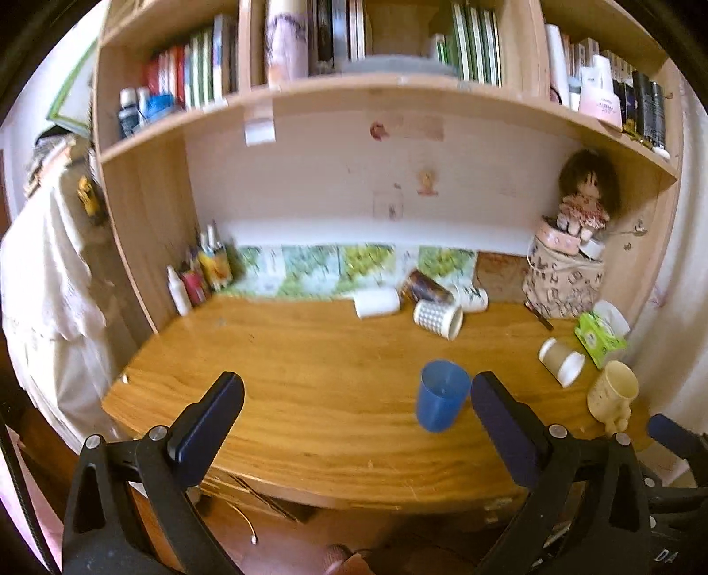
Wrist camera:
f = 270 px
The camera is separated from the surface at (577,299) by 0.512 meters.
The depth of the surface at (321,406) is 0.406 meters.
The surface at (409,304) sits 0.630 meters from the camera.
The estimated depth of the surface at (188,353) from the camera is 0.502 meters.
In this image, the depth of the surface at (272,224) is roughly 0.681 meters.
